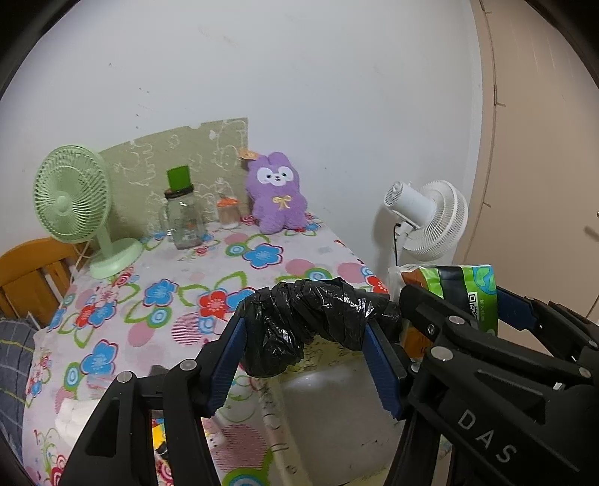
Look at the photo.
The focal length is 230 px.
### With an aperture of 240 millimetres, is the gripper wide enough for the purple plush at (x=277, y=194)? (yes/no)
yes

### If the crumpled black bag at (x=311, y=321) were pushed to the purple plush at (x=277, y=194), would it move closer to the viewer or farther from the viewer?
farther

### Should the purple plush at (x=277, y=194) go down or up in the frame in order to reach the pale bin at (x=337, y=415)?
down

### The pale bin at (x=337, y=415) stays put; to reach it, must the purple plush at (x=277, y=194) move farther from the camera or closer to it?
closer

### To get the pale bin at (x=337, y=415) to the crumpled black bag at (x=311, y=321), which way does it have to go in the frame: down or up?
up

